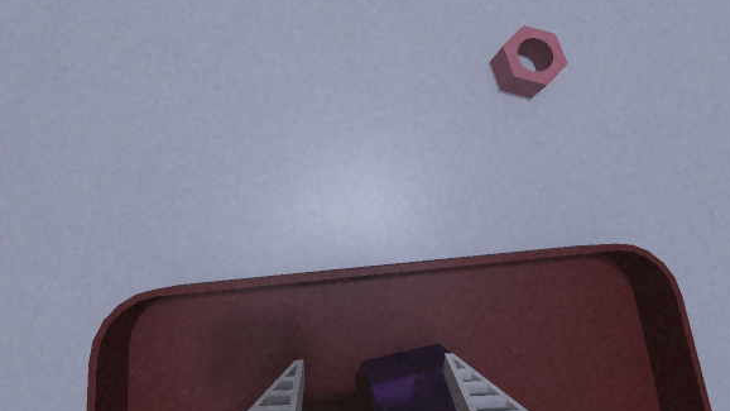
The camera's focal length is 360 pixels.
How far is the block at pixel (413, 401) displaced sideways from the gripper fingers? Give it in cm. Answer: 2.0 to the right
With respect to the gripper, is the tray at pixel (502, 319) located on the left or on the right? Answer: right
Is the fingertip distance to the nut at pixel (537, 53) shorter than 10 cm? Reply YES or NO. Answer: NO
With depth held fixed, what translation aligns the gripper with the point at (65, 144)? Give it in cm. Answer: 18.6 to the left, 7.6 up
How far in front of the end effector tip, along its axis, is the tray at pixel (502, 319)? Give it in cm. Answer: 6.8
